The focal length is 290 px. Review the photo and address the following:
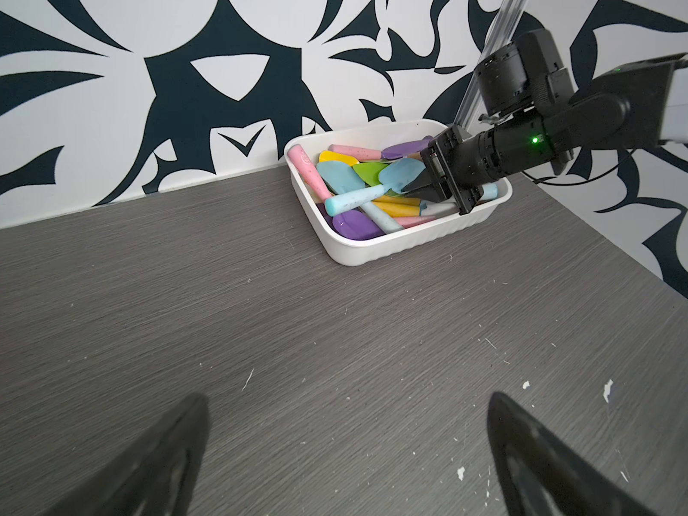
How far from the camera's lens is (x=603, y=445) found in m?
0.341

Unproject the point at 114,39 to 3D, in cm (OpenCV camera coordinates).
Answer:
(-28.9, -25.7, 35.0)

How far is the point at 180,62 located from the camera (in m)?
0.400

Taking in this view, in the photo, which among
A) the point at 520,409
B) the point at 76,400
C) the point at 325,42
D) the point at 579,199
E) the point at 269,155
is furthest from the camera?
the point at 579,199

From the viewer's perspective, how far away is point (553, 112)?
274 millimetres

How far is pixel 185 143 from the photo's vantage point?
0.474 m

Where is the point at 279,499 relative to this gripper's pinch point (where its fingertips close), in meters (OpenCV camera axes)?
(-0.059, 0.161, 0.175)

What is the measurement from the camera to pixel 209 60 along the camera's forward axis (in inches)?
16.40

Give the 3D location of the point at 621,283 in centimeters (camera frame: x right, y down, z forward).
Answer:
(47.5, 4.0, 49.9)

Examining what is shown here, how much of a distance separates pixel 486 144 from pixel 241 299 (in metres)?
0.347

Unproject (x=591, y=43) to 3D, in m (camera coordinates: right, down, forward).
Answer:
(0.471, -0.384, 0.540)

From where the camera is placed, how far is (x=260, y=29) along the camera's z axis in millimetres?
426

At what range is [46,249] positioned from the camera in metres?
0.383

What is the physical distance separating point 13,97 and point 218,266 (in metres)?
0.302

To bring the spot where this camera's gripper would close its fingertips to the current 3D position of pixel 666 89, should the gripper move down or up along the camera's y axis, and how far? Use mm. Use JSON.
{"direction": "up", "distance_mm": 165}

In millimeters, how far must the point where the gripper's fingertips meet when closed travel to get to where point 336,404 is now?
252

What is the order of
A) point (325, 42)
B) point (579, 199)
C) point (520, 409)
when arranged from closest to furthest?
point (520, 409) < point (325, 42) < point (579, 199)

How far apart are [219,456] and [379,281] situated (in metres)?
0.273

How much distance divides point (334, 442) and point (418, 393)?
110mm

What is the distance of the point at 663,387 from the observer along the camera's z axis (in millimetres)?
396

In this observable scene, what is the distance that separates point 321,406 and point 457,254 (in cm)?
31.4

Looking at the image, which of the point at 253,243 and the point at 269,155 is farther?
the point at 269,155

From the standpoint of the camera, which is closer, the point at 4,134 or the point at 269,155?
the point at 4,134

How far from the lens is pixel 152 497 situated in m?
0.077

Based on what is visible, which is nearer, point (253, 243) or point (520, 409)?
point (520, 409)

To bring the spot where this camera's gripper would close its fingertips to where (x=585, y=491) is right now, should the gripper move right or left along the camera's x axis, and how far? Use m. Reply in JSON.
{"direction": "right", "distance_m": 0.050}
